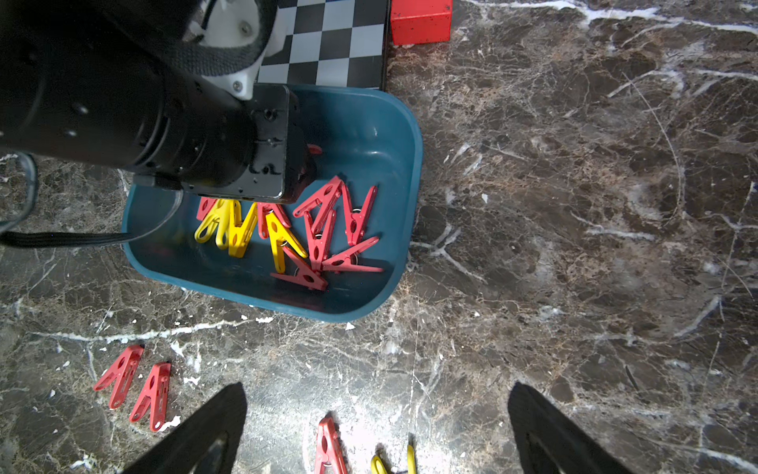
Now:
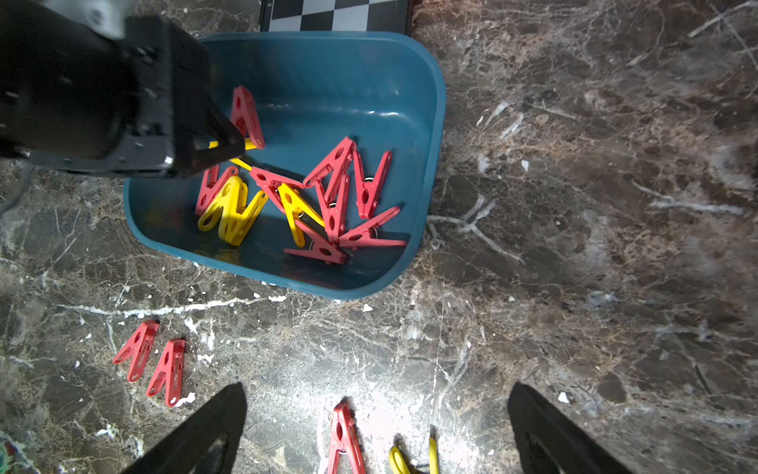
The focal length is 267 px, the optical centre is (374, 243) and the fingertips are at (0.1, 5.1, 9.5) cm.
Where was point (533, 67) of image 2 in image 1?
[489, 115]
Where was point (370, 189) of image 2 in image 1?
[357, 219]
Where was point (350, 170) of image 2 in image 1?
[337, 205]
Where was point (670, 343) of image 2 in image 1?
[605, 348]
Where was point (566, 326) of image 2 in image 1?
[522, 337]
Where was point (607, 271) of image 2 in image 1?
[554, 288]
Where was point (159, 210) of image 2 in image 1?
[154, 238]
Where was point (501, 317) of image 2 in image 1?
[468, 331]
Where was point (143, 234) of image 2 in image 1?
[137, 262]
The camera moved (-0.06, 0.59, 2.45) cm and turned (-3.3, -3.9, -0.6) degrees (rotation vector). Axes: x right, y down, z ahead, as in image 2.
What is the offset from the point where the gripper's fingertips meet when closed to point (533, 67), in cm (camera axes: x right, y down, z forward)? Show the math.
In image 1: (489, 115)
Lens distortion: small
With the camera's turn undone = (489, 115) rotated by (3.3, 3.9, 0.6) degrees = (517, 92)
Shift in y = 92 − 67 = 25 px
Pixels from centre = 92 − 243 = -151 px
Depth = (focal length × move down − pixels from centre × move ahead) ÷ shift = (267 × 0.59 − (-151) × 2.45) ÷ 25 = (157.53 − (-369.95)) ÷ 25 = 527.48 ÷ 25 = 21.1 cm
Right of the camera ≈ 12.6 cm
Down from the camera ≈ -13.0 cm
From the fingertips = (right, down, depth) − fingertips = (12.6, -13.0, 21.1) − (0.1, 5.1, 9.5) = (12.5, -18.1, 11.6) cm
Would the fingertips close on that exact spot? no
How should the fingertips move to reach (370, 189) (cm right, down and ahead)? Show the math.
In image 1: (357, 219)
Lens distortion: small, but non-square pixels can throw off triangulation
Estimated depth ≈ 22.1 cm
Right of the camera ≈ -0.4 cm
Down from the camera ≈ -4.2 cm
From the fingertips = (right, down, depth) − fingertips = (-0.4, -4.2, 22.1) − (0.1, 5.1, 9.5) = (-0.5, -9.3, 12.6) cm
Would the fingertips close on that exact spot? no
